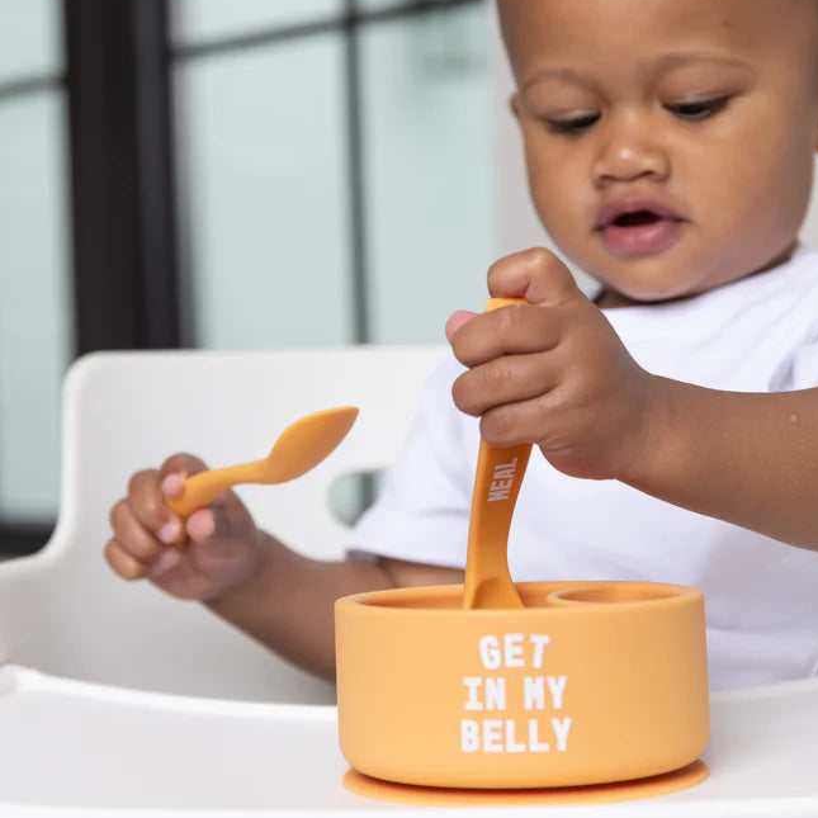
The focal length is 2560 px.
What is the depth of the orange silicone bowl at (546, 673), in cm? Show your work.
Edge pixels: (337, 694), (708, 680)
Physical size ≈ 11.2 cm
Size in the image = √((708 - 337)² + (694 - 680)²) = 371 px
Depth = focal length · physical size / size in the image = 2560 · 11.2 / 371 = 77.3 cm
